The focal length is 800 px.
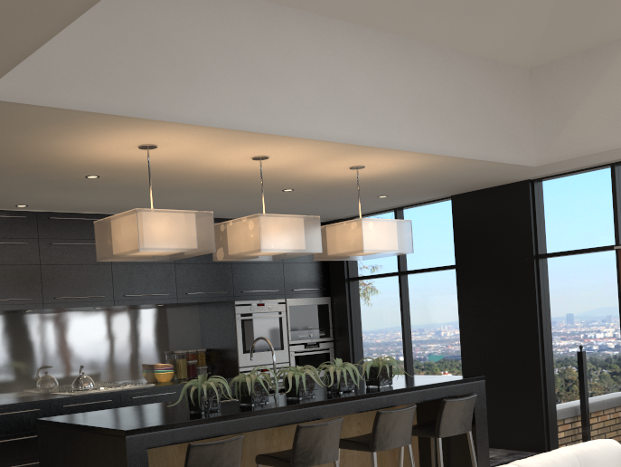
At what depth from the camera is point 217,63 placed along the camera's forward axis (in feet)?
15.7

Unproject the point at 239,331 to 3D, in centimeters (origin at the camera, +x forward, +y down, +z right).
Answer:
(846, 105, -76)

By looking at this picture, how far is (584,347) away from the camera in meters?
7.17

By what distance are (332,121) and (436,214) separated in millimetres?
3336

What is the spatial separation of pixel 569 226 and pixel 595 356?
117 cm

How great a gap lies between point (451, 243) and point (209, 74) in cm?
421

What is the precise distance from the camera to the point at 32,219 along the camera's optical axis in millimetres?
7092

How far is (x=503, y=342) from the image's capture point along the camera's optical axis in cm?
768

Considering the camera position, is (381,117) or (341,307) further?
(341,307)

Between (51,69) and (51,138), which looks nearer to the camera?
(51,69)

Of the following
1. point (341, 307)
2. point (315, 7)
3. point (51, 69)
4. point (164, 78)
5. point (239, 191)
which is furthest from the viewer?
point (341, 307)

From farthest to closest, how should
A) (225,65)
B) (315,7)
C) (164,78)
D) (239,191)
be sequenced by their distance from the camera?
(239,191), (315,7), (225,65), (164,78)

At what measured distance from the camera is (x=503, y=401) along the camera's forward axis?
25.1 ft

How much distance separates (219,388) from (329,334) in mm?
4657

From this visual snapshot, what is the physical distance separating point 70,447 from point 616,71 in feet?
16.0

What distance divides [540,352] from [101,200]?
13.7ft

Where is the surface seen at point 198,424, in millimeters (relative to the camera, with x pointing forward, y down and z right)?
(4355, 1066, -626)

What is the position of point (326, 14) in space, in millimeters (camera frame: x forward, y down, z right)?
(5445, -1407, 98)

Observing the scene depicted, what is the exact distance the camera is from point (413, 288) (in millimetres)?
8652

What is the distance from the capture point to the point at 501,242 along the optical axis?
25.4 ft

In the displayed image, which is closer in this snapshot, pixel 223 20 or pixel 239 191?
pixel 223 20

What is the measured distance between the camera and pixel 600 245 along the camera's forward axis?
7.12m

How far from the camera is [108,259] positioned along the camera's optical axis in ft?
16.6
